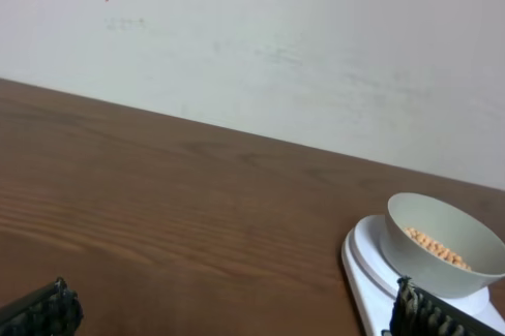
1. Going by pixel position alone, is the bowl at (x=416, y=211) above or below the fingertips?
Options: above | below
above
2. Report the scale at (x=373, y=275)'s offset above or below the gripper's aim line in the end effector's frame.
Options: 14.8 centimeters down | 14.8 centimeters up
14.8 centimeters down
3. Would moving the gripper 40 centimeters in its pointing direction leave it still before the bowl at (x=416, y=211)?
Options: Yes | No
No
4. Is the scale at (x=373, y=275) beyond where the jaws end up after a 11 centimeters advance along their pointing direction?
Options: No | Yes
Yes
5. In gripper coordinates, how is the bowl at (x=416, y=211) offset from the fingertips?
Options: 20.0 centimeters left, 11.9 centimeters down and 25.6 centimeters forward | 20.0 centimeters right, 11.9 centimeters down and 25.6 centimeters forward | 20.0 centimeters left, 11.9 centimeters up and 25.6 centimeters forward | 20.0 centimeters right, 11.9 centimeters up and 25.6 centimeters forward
20.0 centimeters right, 11.9 centimeters down and 25.6 centimeters forward
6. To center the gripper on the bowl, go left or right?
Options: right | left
right
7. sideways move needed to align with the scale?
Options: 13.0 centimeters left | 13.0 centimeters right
13.0 centimeters right
